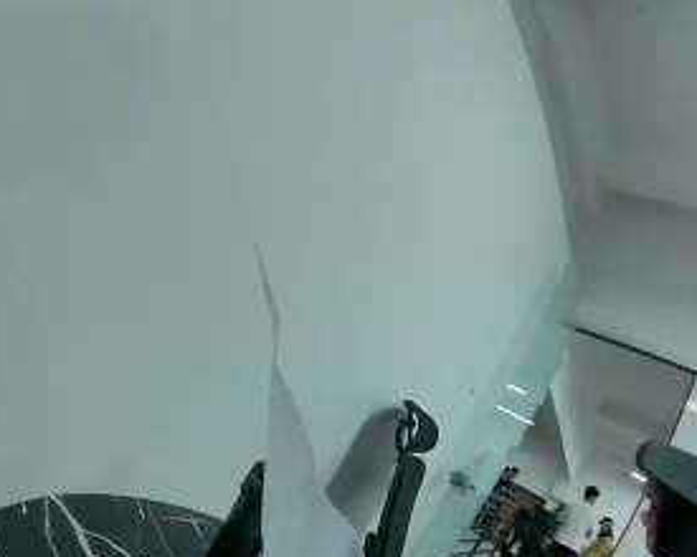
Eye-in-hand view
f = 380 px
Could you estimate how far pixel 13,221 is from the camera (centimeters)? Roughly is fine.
53cm
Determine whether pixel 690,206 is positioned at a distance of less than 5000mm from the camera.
yes
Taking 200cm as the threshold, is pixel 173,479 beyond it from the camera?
no
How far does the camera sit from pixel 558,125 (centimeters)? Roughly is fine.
209cm
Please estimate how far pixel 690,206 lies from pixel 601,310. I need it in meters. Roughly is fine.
0.97m
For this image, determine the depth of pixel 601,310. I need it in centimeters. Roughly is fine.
235cm
